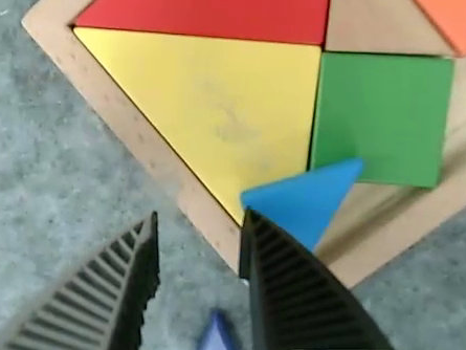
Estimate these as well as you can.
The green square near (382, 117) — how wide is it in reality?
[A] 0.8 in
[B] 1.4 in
B
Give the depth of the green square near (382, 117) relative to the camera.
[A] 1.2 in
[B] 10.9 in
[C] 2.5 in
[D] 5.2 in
D
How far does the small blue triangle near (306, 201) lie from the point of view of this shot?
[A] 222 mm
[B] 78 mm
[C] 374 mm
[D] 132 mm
D
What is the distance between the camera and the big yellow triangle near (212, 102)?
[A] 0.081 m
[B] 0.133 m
B
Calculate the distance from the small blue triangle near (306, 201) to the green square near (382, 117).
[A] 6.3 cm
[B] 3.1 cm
B
